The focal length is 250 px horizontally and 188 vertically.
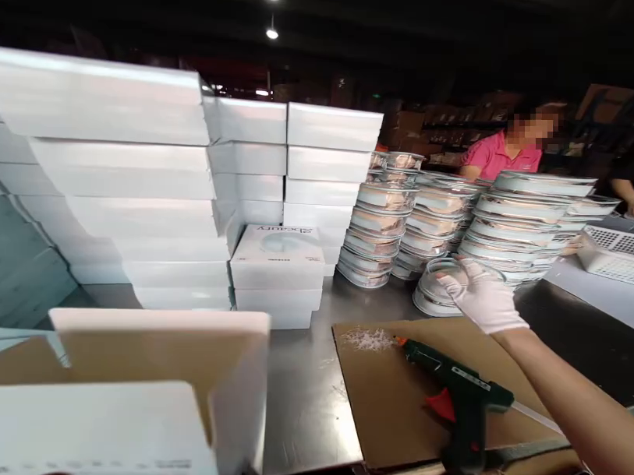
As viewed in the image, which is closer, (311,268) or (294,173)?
(311,268)

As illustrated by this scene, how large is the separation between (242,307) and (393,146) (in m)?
6.02

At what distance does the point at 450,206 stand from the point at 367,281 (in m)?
0.29

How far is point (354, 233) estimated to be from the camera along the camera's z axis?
56.3 cm

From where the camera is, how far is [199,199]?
0.27 m

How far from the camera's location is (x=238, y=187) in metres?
0.46

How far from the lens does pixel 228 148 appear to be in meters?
0.41

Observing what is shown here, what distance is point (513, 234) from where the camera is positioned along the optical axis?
1.646 feet

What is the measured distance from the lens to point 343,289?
0.67m

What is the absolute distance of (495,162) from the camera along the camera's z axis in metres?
1.16

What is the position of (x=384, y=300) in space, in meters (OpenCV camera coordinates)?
(0.180, 0.226, 0.640)

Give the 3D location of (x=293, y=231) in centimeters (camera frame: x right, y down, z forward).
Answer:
(-4.5, -1.5, 49.0)

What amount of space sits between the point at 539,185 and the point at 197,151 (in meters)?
0.57

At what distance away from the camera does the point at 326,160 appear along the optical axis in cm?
42.0

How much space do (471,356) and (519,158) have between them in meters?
1.31

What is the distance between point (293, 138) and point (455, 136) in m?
5.93

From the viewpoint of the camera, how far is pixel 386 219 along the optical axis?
0.50 metres

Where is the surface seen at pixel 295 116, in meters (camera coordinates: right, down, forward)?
(-0.030, -0.226, 0.371)

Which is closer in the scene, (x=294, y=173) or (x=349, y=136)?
(x=349, y=136)

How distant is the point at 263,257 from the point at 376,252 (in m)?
0.27
